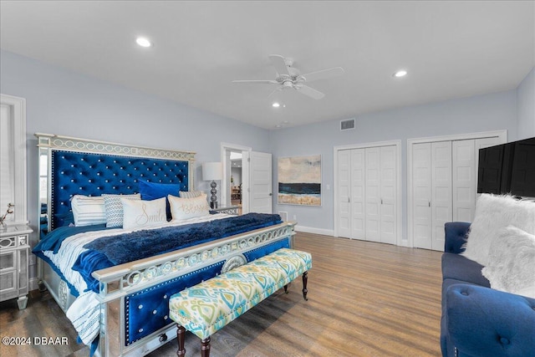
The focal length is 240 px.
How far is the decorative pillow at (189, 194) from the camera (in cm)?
367.6
